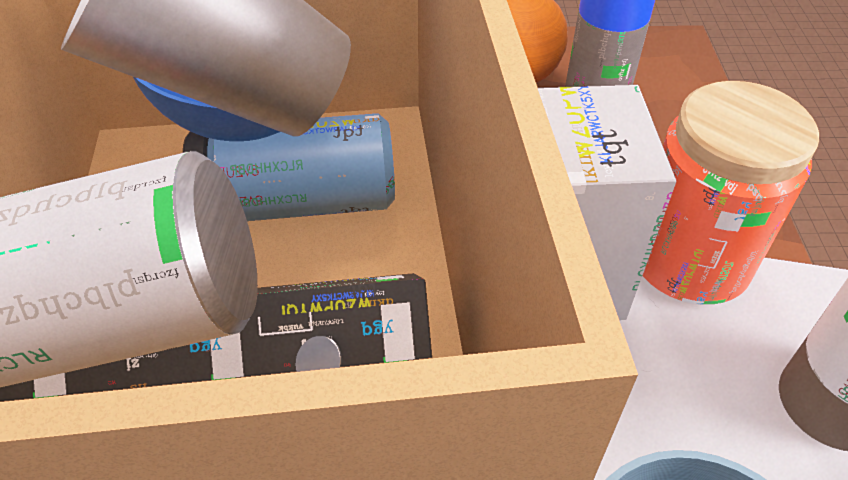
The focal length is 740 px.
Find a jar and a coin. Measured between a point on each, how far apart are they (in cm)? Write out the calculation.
Jar: pixel (728, 188), depth ~ 38.0 cm
Coin: pixel (318, 355), depth ~ 33.0 cm
Offset in the image plane ~ 21.7 cm
Depth offset = 38.0 - 33.0 = 5.0 cm
Total distance = sqrt(offset in the image plane**2 + depth offset**2) = sqrt(21.7**2 + 5.0**2) = 22.3 cm
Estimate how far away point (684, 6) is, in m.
2.204
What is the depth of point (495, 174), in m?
0.274
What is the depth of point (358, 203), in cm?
47.0
